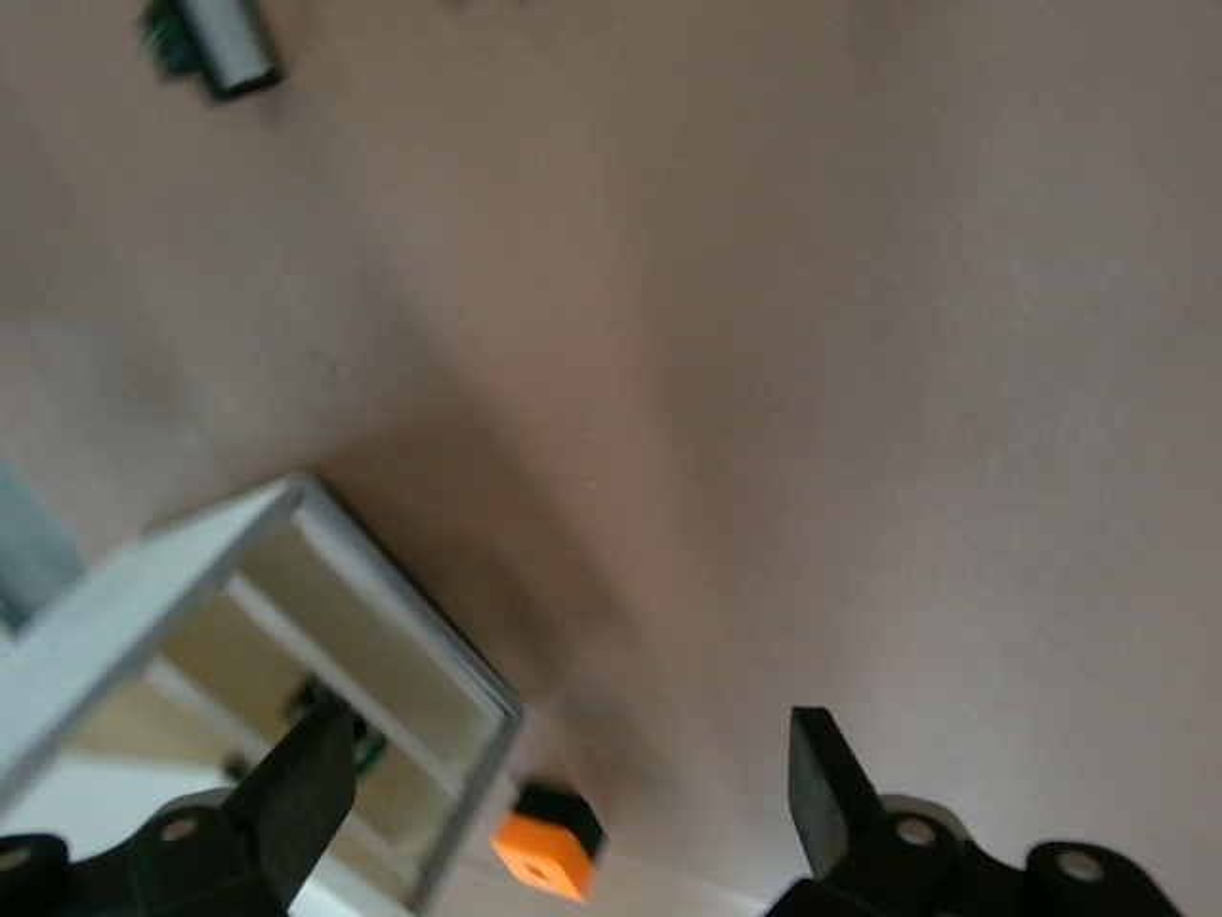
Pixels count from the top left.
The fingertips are 21 cm off the floor.
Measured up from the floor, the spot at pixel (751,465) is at 0 cm.
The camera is 28 cm above the floor.
